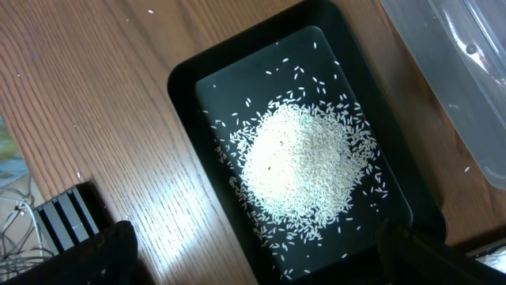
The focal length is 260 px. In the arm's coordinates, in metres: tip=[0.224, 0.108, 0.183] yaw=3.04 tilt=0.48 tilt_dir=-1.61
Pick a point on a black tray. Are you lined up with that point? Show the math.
Black tray: pixel (220, 77)
Where the gripper would land: (260, 177)
Gap right in the image ≈ -0.045 m
Gap up in the image ≈ 0.110 m
Image right, in the arm's axes = (cos(yaw), sin(yaw)) = (cos(3.04), sin(3.04)) = (-0.995, 0.101)
Image up, in the arm's axes = (-sin(yaw), cos(yaw)) = (-0.101, -0.995)
Move = gap right × image right + gap up × image up = -0.045 × (-0.995, 0.101) + 0.110 × (-0.101, -0.995) = (0.034, -0.114) m
New position = tip + move = (0.224, 0.108) + (0.034, -0.114) = (0.258, -0.006) m
Length of the move = √(0.034² + (-0.114)²) = 0.119 m
Lined up (within 0.02 m)? 0.119 ≥ 0.02, so no
